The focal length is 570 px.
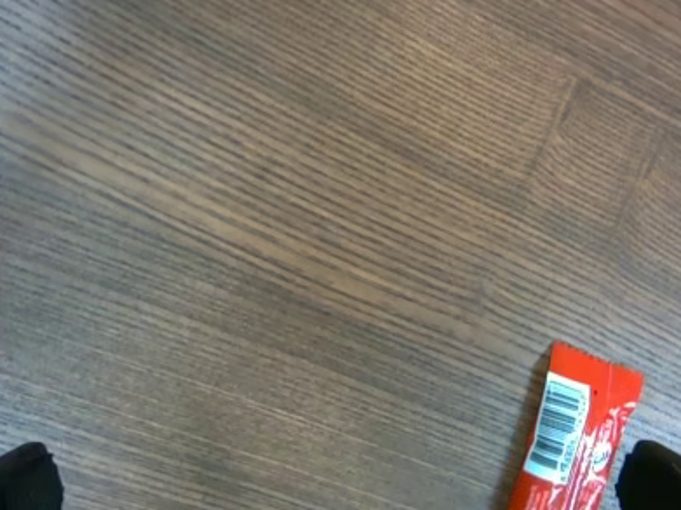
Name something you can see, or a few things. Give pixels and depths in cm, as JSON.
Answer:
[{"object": "red stick pack", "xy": [561, 481], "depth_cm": 17.7}]

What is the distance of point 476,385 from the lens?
17.8 cm

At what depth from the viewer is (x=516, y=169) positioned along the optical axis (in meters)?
0.179

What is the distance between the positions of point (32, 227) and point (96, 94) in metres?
0.040

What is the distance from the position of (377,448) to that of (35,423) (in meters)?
0.098

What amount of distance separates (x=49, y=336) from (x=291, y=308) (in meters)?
0.067

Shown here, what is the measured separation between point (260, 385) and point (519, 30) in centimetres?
13.5

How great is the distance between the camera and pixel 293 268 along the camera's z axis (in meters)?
0.166

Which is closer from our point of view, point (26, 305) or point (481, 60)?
point (26, 305)

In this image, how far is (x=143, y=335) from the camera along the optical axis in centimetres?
15.9

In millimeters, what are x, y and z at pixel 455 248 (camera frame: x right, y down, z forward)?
(36, -2, 176)

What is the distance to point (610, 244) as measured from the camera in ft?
0.609

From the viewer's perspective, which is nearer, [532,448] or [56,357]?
[56,357]

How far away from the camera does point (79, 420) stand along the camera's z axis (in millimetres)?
156

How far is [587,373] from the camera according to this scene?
0.182 metres

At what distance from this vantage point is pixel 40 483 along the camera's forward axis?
8.9cm

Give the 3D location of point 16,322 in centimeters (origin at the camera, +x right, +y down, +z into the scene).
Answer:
(-8.8, 1.9, 15.3)
